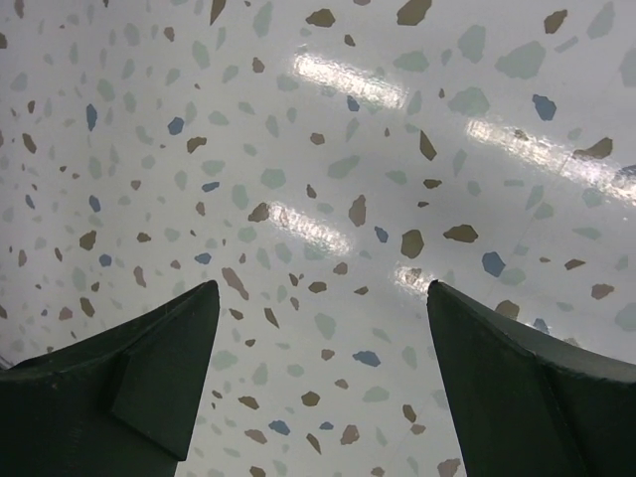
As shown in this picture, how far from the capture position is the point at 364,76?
0.241 metres

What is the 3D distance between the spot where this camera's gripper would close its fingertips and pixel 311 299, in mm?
135

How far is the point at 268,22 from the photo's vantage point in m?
0.256

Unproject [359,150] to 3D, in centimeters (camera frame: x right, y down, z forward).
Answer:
(2.1, -6.0, 25.0)

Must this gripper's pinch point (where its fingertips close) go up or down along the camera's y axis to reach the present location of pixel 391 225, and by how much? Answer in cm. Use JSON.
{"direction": "up", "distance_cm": 3.0}

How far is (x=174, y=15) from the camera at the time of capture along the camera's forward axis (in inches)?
11.01

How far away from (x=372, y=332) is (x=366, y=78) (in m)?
0.166

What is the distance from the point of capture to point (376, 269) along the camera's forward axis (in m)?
0.261

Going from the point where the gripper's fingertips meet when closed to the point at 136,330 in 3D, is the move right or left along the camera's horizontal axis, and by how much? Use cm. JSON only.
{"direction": "left", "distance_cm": 4.5}

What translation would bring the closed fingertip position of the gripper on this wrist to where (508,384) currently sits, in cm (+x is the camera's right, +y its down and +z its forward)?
(4.1, 1.2, -6.6)

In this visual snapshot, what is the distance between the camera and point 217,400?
0.333m

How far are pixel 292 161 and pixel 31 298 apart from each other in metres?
0.330

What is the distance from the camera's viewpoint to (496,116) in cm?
21.9

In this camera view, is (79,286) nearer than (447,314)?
No

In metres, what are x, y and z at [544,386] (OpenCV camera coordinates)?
(0.039, 0.025, 0.070)

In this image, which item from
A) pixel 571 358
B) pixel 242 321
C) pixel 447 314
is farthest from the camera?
pixel 242 321

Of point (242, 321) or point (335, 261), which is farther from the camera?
point (242, 321)

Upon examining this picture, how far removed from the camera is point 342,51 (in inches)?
9.55

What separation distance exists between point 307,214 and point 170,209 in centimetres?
12.0

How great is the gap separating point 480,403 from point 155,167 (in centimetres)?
29.4

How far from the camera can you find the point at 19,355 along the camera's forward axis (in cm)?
42.5

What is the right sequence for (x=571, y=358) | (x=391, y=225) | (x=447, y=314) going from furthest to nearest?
(x=391, y=225) > (x=447, y=314) > (x=571, y=358)

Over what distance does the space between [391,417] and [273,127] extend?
0.220 m

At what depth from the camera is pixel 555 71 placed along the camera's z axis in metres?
0.205

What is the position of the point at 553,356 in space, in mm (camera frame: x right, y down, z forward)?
(46, 22, 78)

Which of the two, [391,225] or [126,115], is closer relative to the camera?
[391,225]

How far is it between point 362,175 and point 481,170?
72 millimetres
